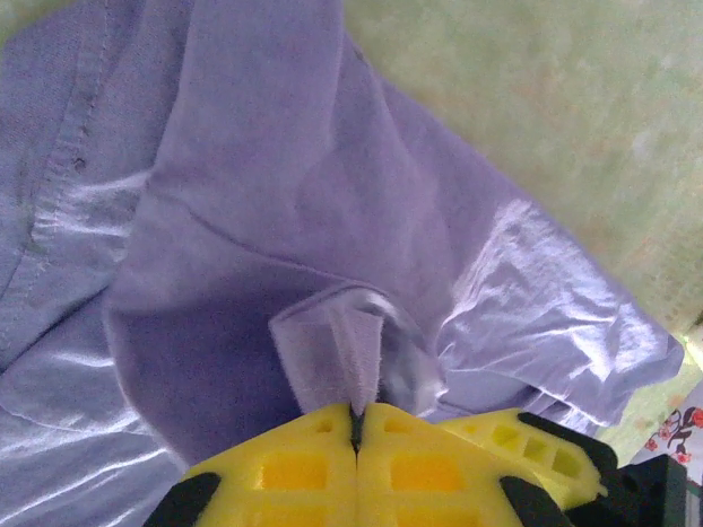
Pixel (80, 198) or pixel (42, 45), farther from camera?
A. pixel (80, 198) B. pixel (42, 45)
A
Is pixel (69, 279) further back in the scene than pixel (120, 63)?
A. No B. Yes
B
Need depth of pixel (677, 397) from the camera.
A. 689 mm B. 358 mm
A
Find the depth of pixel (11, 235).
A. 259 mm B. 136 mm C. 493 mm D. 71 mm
B
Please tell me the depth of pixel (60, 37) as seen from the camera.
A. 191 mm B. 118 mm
B
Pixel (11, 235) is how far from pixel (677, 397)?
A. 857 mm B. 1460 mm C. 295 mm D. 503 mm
A
